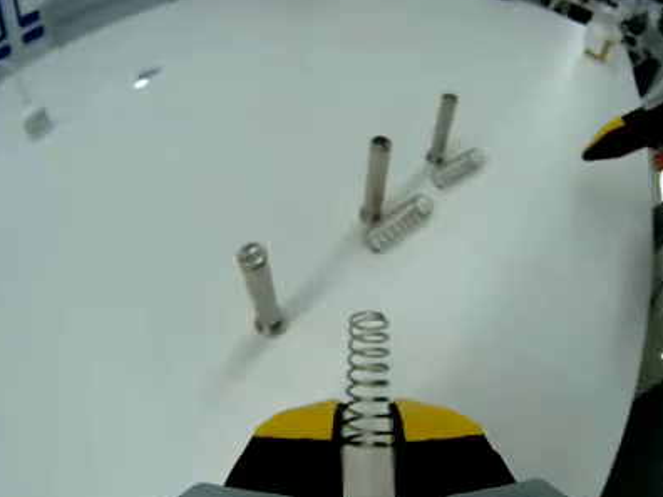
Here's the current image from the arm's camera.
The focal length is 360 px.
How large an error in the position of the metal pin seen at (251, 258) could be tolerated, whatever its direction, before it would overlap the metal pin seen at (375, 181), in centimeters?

8.2

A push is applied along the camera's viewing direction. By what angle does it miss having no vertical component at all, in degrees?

51

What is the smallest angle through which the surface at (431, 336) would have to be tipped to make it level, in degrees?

0

